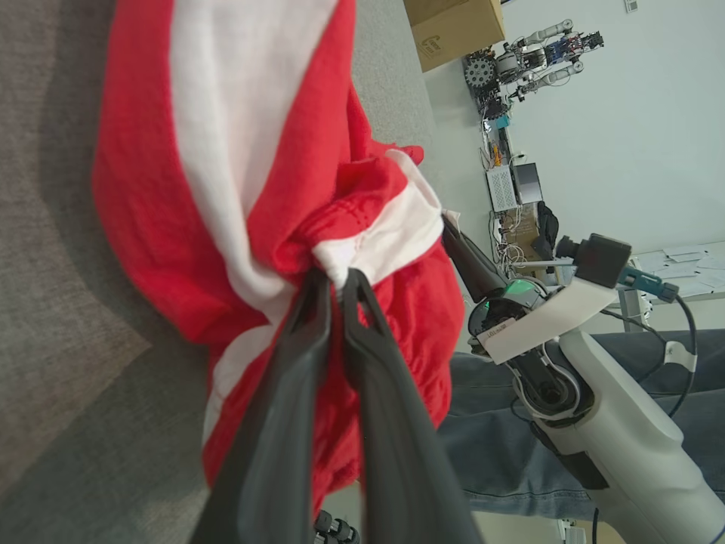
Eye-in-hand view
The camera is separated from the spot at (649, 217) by 2.8 m.
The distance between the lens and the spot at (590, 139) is 2.8 m.
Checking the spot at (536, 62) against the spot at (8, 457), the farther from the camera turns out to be the spot at (536, 62).
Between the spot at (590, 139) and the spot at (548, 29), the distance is 0.8 m.
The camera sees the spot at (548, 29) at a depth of 2.6 m.
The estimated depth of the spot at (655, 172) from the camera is 2.7 m.
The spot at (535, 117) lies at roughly 2.8 m from the camera.
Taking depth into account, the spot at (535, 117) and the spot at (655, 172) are 0.9 m apart.
